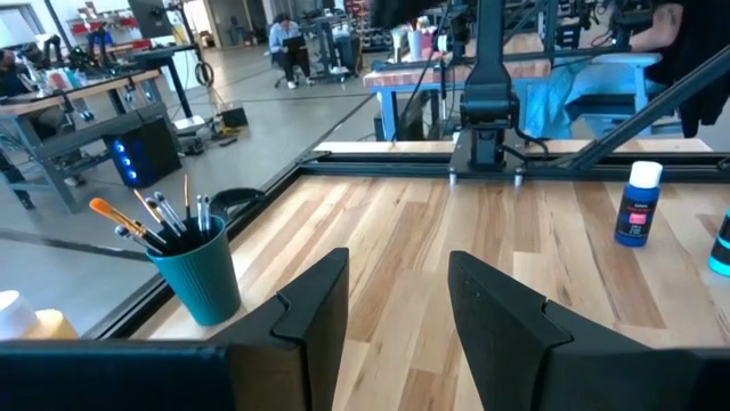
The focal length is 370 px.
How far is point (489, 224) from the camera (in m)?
0.53
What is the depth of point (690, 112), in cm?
152.0
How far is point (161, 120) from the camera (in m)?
3.19
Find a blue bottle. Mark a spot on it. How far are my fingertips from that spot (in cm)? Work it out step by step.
Where the fingertips would meet: pixel (401, 273), depth ~ 11.0 cm
Blue bottle: pixel (637, 204), depth ~ 41.4 cm
Ahead = object depth - fingertip depth = 41.4 - 11.0 = 30.4 cm
Right of the fingertips ~ 29.5 cm
Down from the fingertips ~ -2.3 cm
Total distance = sqrt(ahead**2 + right**2 + down**2) = sqrt(30.4**2 + 29.5**2 + (-2.3)**2) = 42.4 cm
